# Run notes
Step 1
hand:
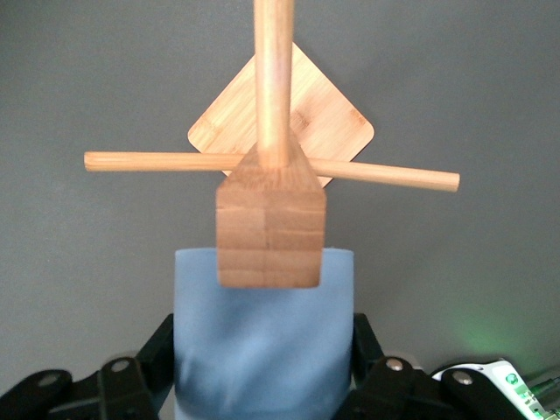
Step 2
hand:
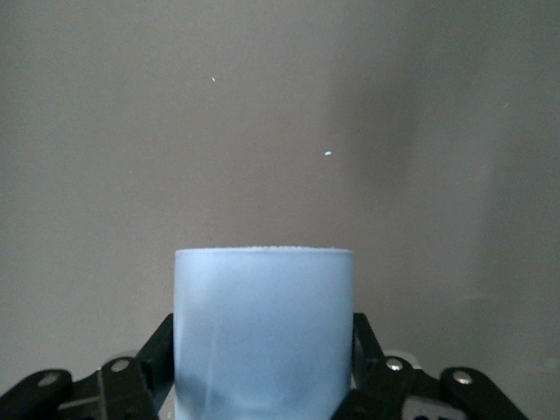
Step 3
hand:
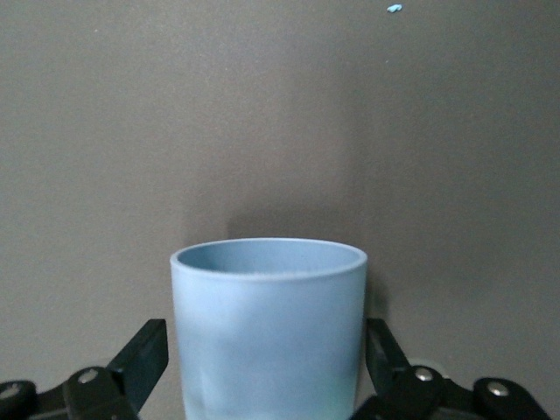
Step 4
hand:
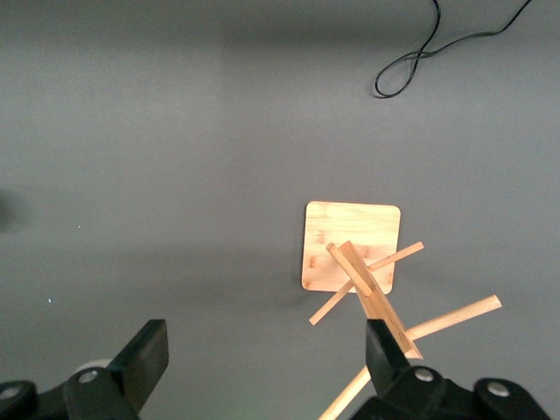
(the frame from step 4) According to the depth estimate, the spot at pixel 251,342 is 0.637 metres from the camera.
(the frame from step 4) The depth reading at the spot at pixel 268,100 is 0.558 metres.
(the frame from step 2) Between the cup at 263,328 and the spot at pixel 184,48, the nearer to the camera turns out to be the cup at 263,328.
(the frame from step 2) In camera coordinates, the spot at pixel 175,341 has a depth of 0.123 metres.
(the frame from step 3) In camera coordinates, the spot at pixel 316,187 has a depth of 0.177 metres.
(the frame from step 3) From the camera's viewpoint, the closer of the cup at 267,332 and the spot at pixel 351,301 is the cup at 267,332.
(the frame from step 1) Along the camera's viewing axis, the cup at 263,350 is 0.111 metres out.
